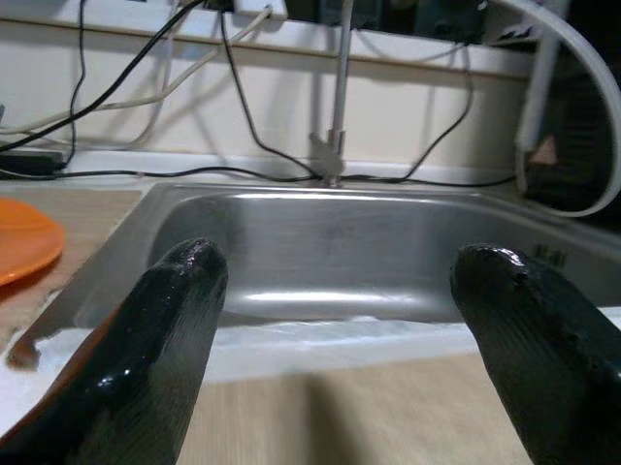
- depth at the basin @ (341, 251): 62.2 cm
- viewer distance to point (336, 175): 60.3 cm
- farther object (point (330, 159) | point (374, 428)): point (330, 159)
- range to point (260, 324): 20.5 cm
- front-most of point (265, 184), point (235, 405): point (235, 405)
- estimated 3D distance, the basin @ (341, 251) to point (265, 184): 16.5 cm
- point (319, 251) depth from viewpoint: 61.3 cm
